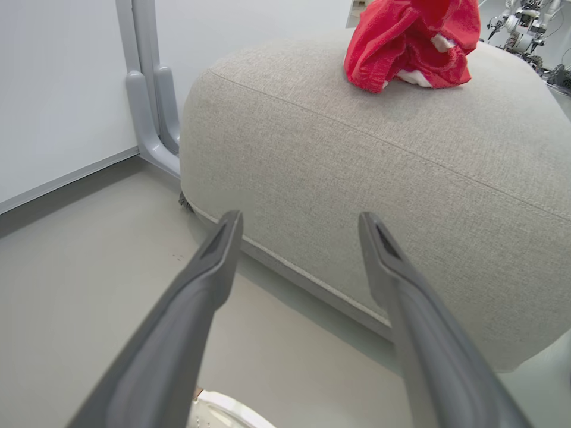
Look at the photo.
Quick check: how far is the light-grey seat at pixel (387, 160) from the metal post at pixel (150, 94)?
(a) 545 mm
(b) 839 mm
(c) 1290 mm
a
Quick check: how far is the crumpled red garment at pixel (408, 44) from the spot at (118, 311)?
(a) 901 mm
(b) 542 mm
b
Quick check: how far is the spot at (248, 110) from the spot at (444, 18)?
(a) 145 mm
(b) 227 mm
b
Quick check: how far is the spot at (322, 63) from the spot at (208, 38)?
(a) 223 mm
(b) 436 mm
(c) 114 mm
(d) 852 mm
b
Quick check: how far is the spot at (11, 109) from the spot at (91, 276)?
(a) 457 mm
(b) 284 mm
b
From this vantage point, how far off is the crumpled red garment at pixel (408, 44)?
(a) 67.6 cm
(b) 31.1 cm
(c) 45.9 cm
b
